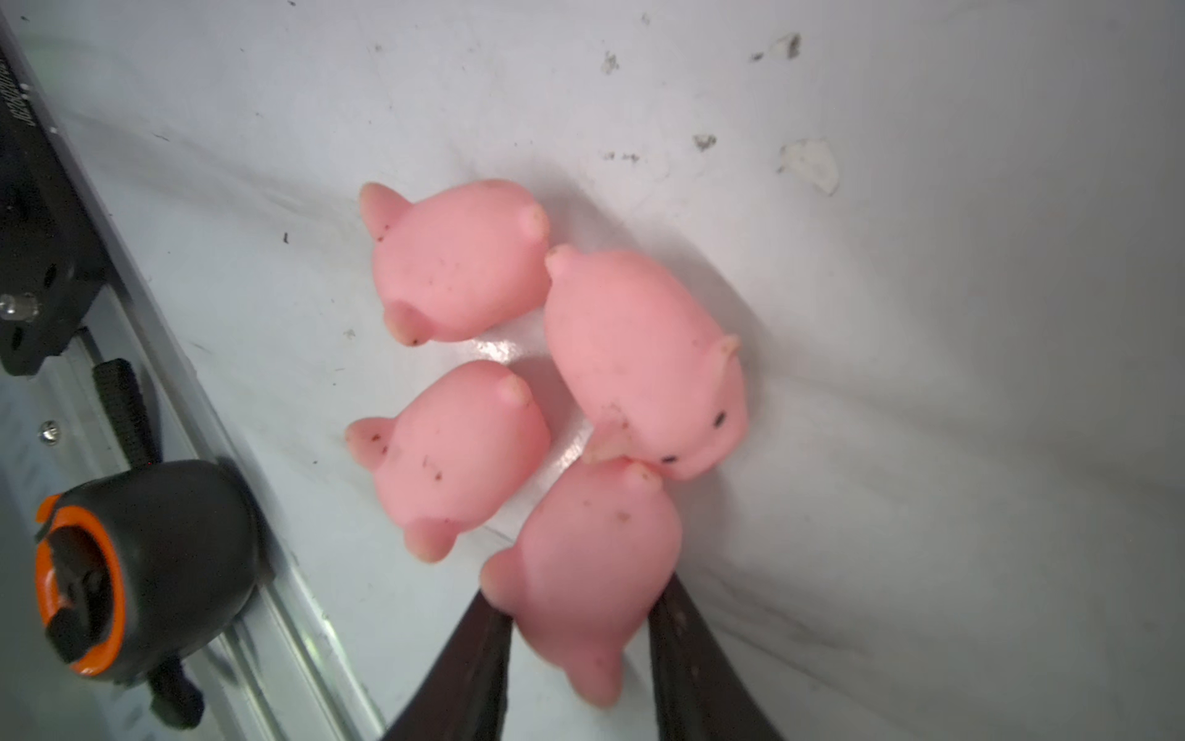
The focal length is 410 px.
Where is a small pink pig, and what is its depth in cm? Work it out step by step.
Position in the image: (458, 451)
Endpoints: (380, 501), (538, 408)
Apparent size = √((538 - 380)² + (501 - 408)²) = 183 px
True size ≈ 4.1 cm
Depth = focal length × true size / apparent size = 410 × 4.1 / 183 = 9.2 cm
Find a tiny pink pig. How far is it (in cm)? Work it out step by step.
Position in the image: (458, 245)
Endpoints: (373, 266), (547, 247)
Apparent size = √((547 - 373)² + (266 - 247)²) = 175 px
True size ≈ 3.9 cm
Depth = focal length × true size / apparent size = 410 × 3.9 / 175 = 9.1 cm
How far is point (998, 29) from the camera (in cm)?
7.7
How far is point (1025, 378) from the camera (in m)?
0.077
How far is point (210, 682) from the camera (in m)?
0.151
